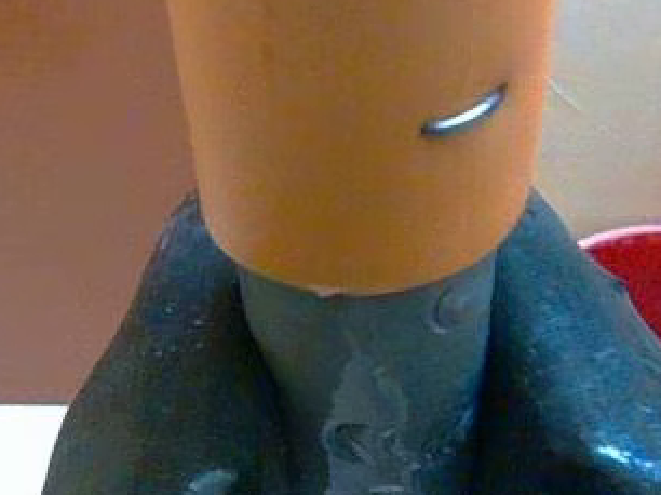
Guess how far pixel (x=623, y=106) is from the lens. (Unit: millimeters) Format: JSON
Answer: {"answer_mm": 746}
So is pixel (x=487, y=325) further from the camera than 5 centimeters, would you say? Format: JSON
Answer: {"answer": true}
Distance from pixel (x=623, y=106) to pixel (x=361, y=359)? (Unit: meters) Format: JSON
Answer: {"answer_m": 0.734}
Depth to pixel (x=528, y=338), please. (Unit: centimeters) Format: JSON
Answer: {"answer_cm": 6.7}
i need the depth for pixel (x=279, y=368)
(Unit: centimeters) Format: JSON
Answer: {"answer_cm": 6.9}
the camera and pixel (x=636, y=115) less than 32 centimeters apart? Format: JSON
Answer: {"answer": false}
